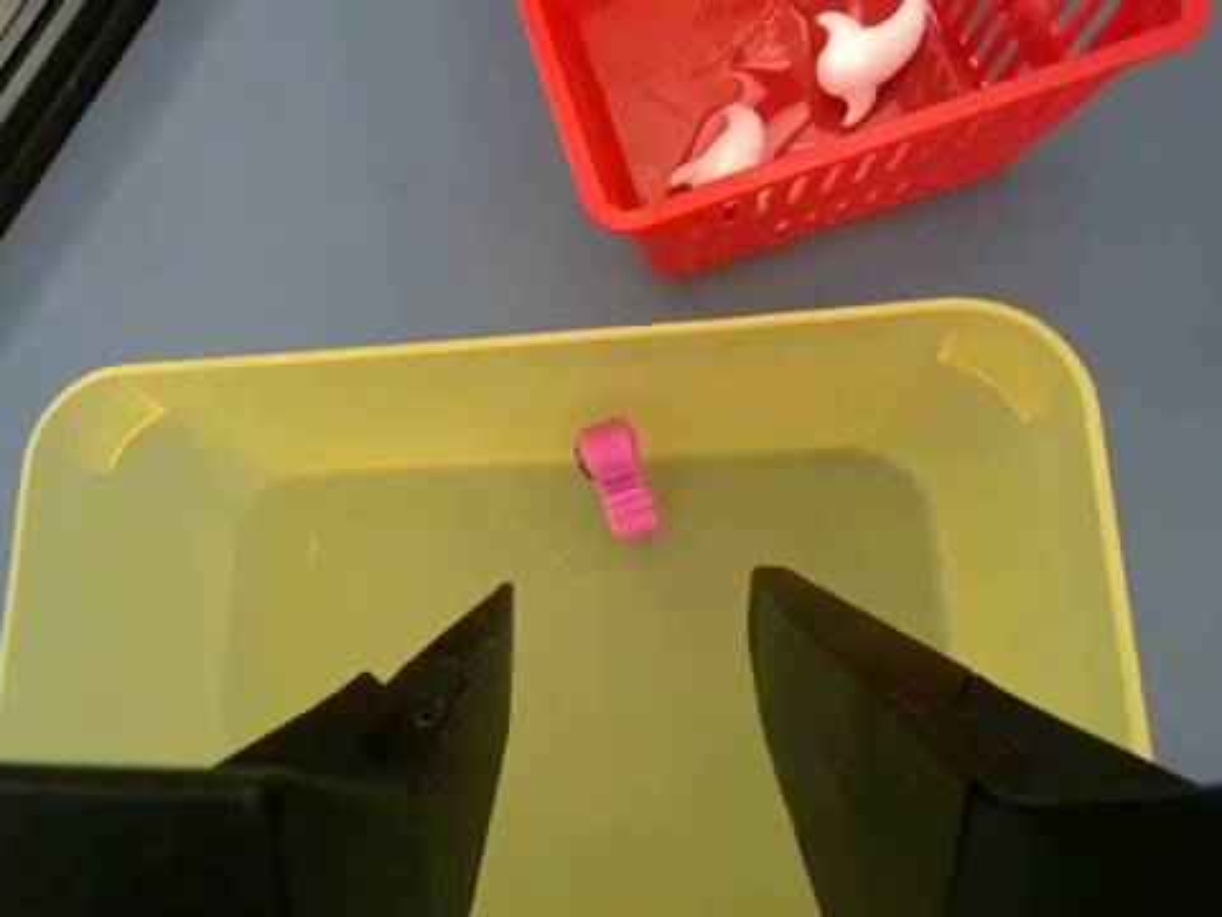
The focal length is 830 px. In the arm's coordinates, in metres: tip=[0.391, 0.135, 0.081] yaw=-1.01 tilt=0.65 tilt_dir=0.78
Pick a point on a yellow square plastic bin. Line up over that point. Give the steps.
Yellow square plastic bin: at (283, 505)
Where the gripper would land: (644, 653)
Error right in the image ≈ -0.092 m
Error up in the image ≈ 0.039 m
Image right, in the arm's axes = (cos(yaw), sin(yaw)) = (cos(-1.01), sin(-1.01)) = (0.532, -0.847)
Image up, in the arm's axes = (-sin(yaw), cos(yaw)) = (0.847, 0.532)
Move = error right × image right + error up × image up = -0.092 × (0.532, -0.847) + 0.039 × (0.847, 0.532) = (-0.016, 0.099) m
New position = tip + move = (0.391, 0.135) + (-0.016, 0.099) = (0.375, 0.234) m
Length of the move = √((-0.016)² + 0.099²) = 0.100 m
Lined up before moving (within 0.02 m)? 0.100 ≥ 0.02, so no
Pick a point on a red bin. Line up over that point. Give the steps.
Red bin: at (899, 154)
Where the gripper would land: (644, 653)
Error right in the image ≈ 0.056 m
Error up in the image ≈ 0.091 m
Image right, in the arm's axes = (cos(yaw), sin(yaw)) = (cos(-1.01), sin(-1.01)) = (0.532, -0.847)
Image up, in the arm's axes = (-sin(yaw), cos(yaw)) = (0.847, 0.532)
Move = error right × image right + error up × image up = 0.056 × (0.532, -0.847) + 0.091 × (0.847, 0.532) = (0.107, 0.001) m
New position = tip + move = (0.391, 0.135) + (0.107, 0.001) = (0.498, 0.136) m
Length of the move = √(0.107² + 0.001²) = 0.107 m
Lined up before moving (within 0.02 m)? 0.107 ≥ 0.02, so no
